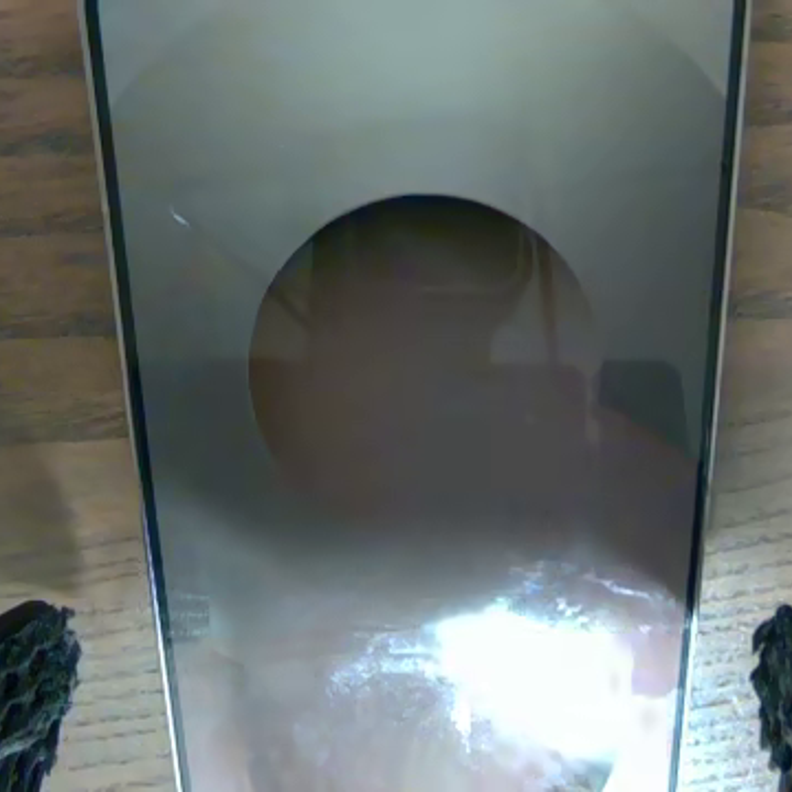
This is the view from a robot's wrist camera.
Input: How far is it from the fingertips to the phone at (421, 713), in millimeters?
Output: 22
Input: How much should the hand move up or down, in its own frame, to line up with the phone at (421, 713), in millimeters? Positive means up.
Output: -21
